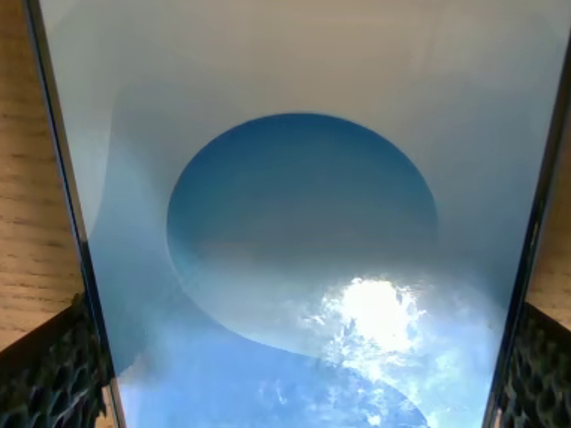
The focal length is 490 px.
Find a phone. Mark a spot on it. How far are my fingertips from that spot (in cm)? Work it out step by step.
Where the fingertips would meet: at (301, 331), depth ≈ 9.5 cm
Phone: at (310, 48), depth ≈ 6.7 cm
Ahead = object depth − fingertip depth = 6.7 − 9.5 = -2.8 cm
Right of the fingertips ≈ 0.1 cm
Down from the fingertips ≈ -4.9 cm
Total distance = √(ahead² + right² + down²) = √((-2.8)² + 0.1² + (-4.9)²) = 5.6 cm
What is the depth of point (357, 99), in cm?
6.9
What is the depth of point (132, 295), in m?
0.083
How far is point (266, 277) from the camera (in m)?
0.082
